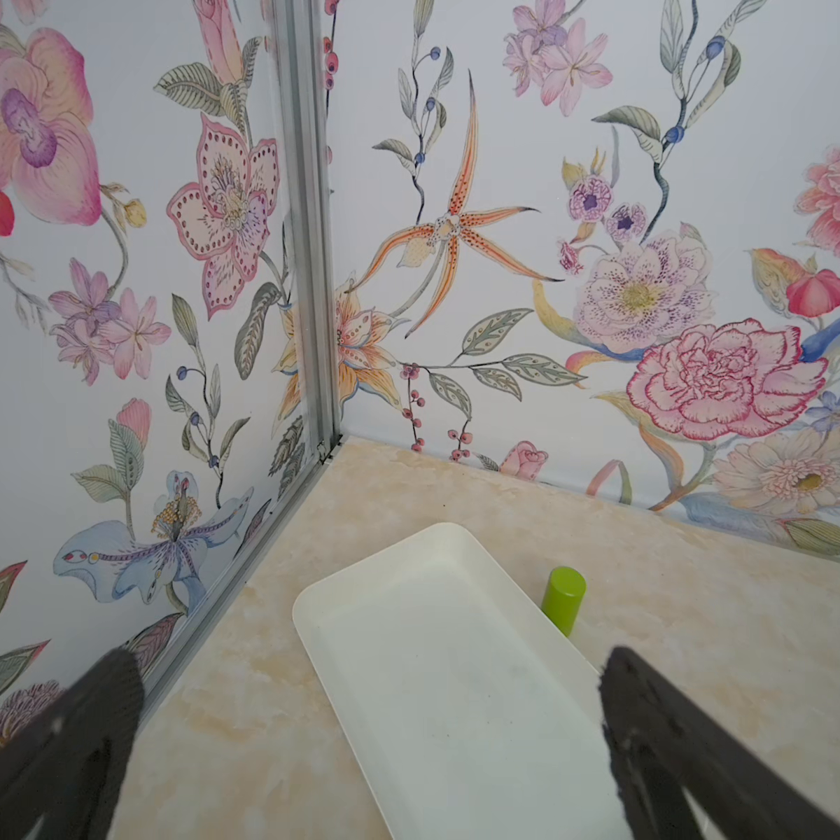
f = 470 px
<question>From the wrist camera's view, on which side of the gripper, left or right, could another object sit without sharing the small green cylinder at pixel [563, 596]'s side?</question>
<answer>Left</answer>
<question>Is the small green cylinder at pixel [563, 596] inside a full-height crop that spans from the image's left edge to the gripper?</question>
<answer>No</answer>
